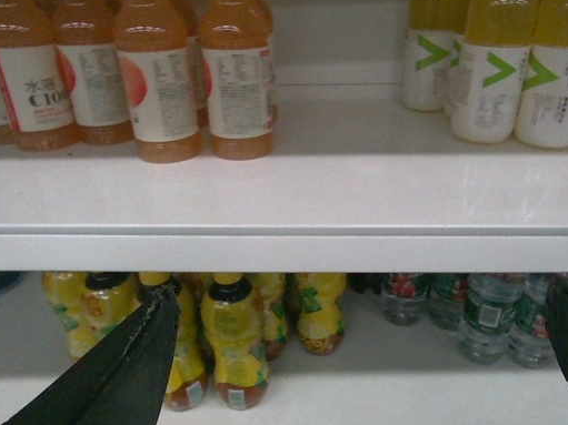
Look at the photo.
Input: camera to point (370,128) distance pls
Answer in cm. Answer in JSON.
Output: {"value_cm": 51.4}
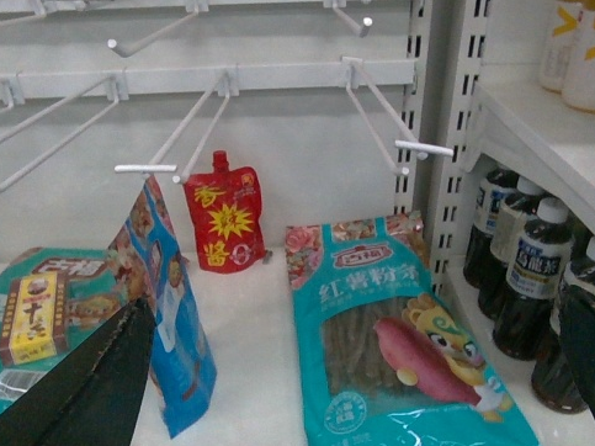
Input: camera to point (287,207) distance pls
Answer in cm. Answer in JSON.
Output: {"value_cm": 72.0}
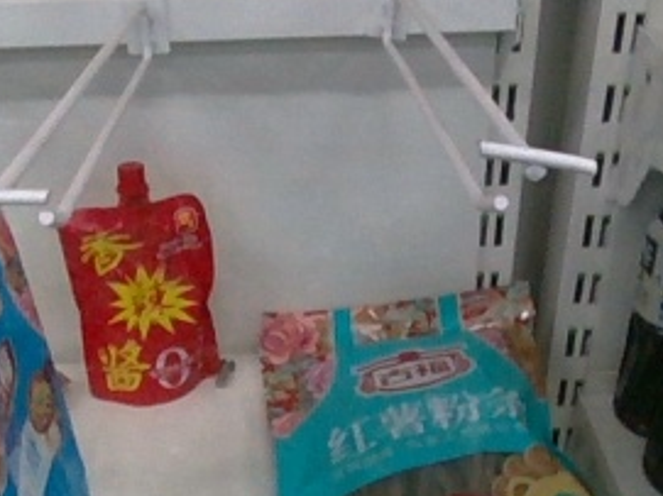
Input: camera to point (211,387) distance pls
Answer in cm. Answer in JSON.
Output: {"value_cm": 70.7}
